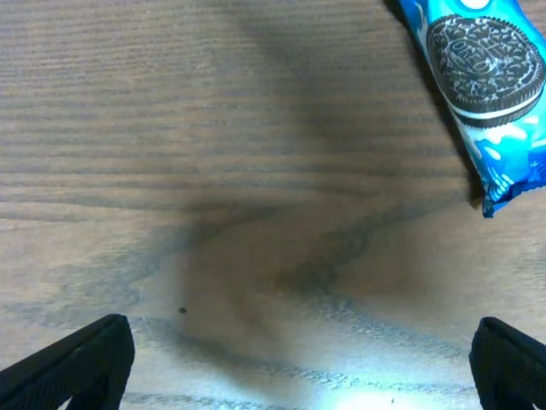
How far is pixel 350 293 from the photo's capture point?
0.156 meters

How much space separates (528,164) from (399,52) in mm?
78

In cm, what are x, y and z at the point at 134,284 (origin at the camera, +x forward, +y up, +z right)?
(16.8, -3.5, -6.1)

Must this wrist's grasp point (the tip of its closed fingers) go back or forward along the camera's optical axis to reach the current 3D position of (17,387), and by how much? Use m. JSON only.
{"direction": "back", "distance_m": 0.031}

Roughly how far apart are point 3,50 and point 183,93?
0.313ft

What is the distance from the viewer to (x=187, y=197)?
17.0 centimetres

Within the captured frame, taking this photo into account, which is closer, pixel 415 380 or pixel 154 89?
pixel 415 380

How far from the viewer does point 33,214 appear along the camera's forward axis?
17.8cm

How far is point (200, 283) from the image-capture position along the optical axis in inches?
6.47

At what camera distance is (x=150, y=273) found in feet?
0.549

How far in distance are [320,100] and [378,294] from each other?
90mm

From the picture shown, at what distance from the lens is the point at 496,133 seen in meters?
0.126

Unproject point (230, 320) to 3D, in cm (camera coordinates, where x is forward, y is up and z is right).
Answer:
(16.0, -5.0, -1.8)

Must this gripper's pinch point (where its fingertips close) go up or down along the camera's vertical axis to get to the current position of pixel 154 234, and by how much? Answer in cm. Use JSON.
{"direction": "up", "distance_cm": 2.1}

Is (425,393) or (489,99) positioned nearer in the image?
(489,99)

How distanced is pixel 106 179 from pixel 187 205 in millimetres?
41

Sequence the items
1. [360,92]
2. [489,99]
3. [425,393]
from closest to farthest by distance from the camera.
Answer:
[489,99]
[425,393]
[360,92]

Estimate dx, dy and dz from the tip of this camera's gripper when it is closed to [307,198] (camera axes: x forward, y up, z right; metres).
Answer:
(0.069, 0.037, 0.010)

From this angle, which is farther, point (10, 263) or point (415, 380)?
point (10, 263)

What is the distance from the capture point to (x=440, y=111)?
0.533ft

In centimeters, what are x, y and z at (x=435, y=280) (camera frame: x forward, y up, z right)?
(15.3, -3.2, 6.9)

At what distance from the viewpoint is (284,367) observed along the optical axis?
155 mm

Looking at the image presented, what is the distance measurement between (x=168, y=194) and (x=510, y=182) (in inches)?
5.57

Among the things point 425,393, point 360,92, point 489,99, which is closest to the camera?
point 489,99

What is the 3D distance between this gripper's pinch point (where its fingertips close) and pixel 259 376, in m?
0.073

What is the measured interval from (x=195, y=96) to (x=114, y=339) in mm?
119

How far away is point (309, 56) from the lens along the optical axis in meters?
0.173
